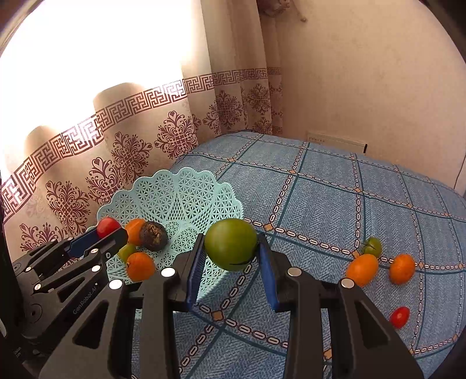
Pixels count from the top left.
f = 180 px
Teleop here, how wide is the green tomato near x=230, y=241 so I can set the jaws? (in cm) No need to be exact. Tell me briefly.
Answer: 3 cm
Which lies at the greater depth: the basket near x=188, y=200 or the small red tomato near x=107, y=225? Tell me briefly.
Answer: Looks like the basket.
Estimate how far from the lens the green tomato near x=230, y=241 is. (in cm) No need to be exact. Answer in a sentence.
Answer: The camera is 10 cm from the green tomato near x=230, y=241.
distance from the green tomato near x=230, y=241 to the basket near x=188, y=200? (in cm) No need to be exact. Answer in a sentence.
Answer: I get 18 cm.
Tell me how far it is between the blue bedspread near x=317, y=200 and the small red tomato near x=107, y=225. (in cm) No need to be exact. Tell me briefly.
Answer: Estimated: 28 cm.
